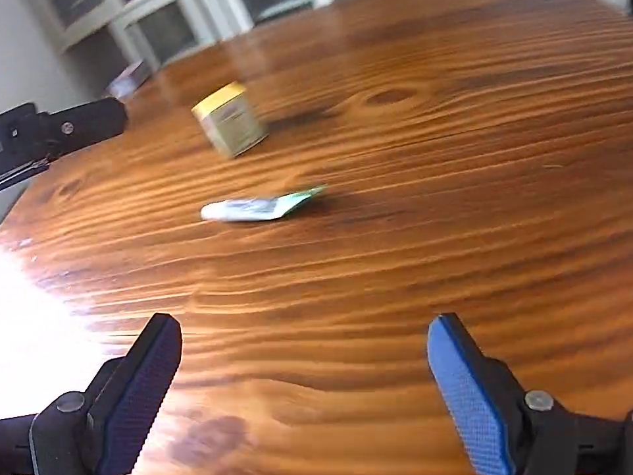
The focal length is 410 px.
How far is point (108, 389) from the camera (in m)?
0.076
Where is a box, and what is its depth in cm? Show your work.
Position in the image: (226, 113)
Endpoints: (207, 136), (251, 108)
Apparent size = √((251 − 207)² + (136 − 108)²) = 52 px
Physical size ≈ 4.9 cm
Distance = focal length × physical size ÷ apparent size = 410 × 4.9 ÷ 52 = 38.6 cm
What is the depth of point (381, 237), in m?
0.246
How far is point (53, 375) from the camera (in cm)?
25.8
